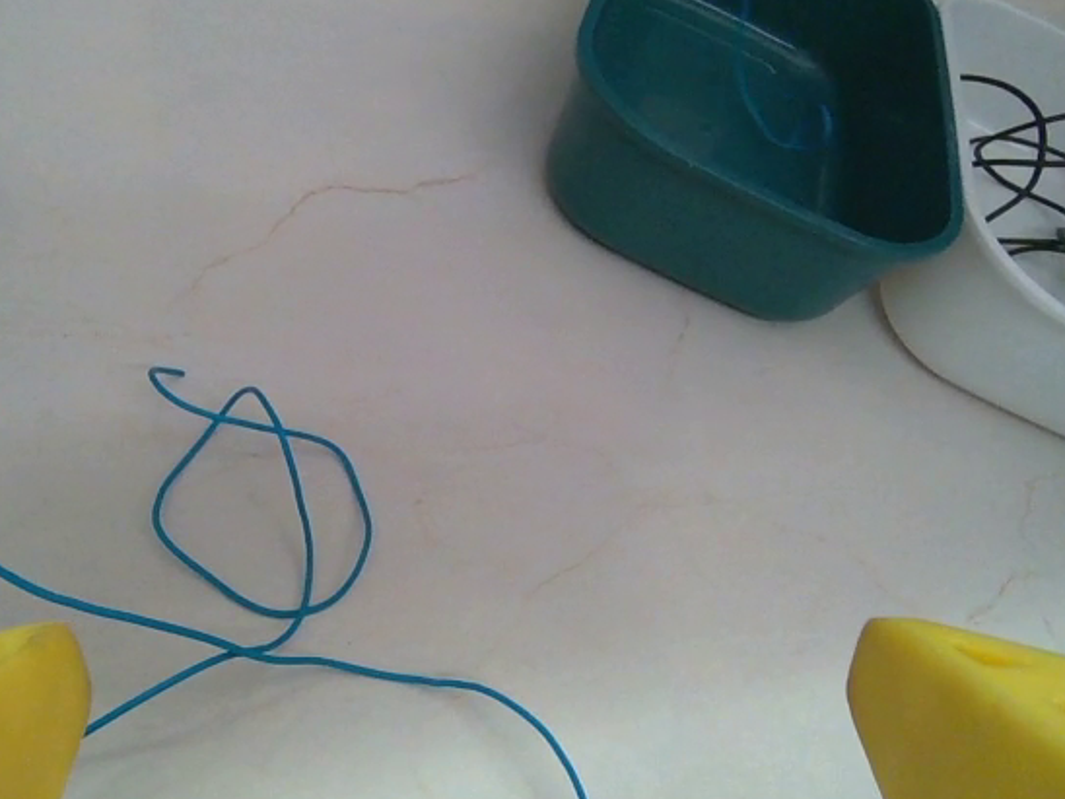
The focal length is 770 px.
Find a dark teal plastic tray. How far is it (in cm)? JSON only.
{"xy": [667, 172], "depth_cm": 26.7}
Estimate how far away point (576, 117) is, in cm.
28.4
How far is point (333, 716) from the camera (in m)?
0.20
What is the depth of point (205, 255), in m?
0.26
